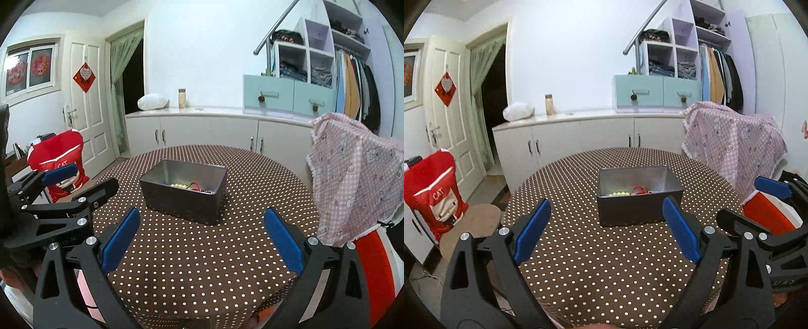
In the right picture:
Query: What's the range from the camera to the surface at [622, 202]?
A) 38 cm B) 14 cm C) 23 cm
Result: C
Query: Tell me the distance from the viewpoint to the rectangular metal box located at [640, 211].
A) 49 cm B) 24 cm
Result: B
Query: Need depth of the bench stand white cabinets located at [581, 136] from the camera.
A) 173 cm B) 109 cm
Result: B
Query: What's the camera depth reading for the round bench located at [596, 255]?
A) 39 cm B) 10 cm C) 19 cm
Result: C
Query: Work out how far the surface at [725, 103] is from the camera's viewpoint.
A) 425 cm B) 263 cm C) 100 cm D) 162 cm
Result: C
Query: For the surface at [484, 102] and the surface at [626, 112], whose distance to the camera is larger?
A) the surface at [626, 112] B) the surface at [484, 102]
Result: B
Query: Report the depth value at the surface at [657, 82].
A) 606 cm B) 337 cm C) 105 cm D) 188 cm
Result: C
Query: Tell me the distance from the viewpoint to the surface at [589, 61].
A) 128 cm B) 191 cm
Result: A
